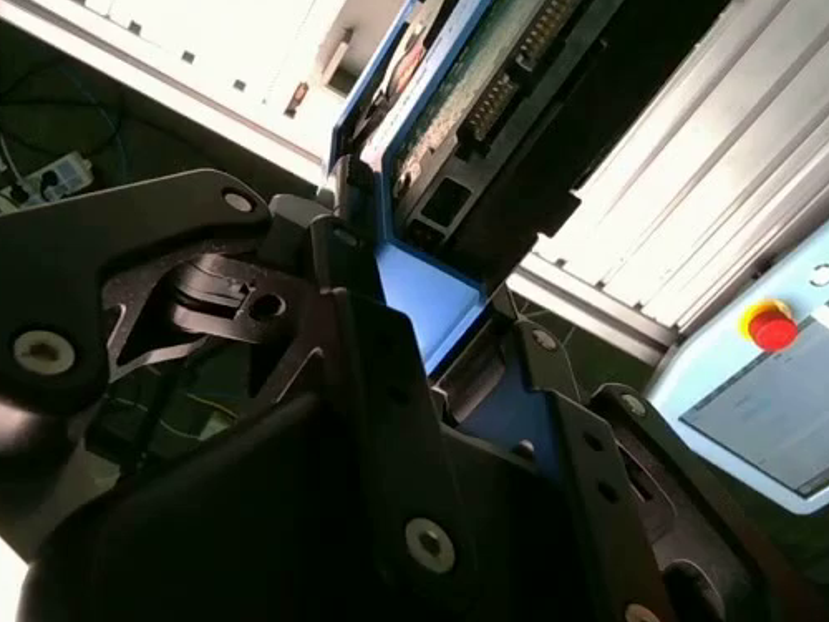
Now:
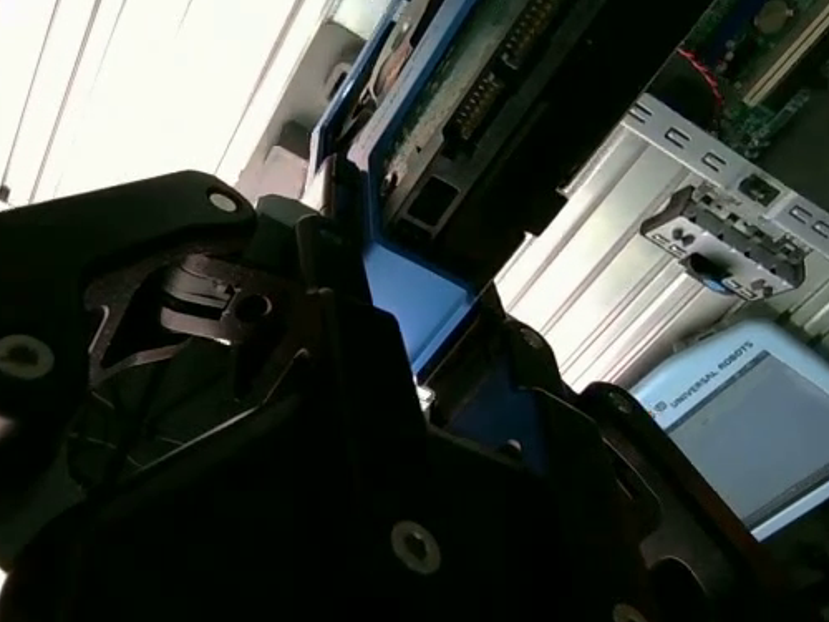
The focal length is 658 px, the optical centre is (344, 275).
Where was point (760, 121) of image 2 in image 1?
out of view
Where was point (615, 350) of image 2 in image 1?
[784, 197]
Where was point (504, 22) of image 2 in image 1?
moved
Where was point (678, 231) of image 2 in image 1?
out of view
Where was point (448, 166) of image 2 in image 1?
moved
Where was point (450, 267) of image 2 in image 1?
moved
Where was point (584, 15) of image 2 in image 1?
moved
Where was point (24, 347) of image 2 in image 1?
on the gripper
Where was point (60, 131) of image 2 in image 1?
out of view
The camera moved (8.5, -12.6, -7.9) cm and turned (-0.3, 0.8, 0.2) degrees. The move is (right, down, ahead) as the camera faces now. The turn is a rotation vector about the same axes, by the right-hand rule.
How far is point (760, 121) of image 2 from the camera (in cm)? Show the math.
In image 1: out of view, so can't triangulate
Depth by eye ≈ 43.8 cm
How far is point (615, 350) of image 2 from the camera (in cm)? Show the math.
In image 1: (784, 197)
Lens distortion: small
With the camera's turn undone = (784, 197) rotated by (0.3, -0.8, -0.2) degrees = (771, 193)
Disparity in y = 193 - 350 = -157 px
Pixels from centre = 193 - 275 = -82 px
Depth = (focal length * move down - pixels from centre * move ahead) / disparity = (658 * (-12.6) - (-82) * (-7.9)) / (-157) = (-8290.8 - 647.8) / (-157) = -8938.6 / (-157) = 56.9 cm
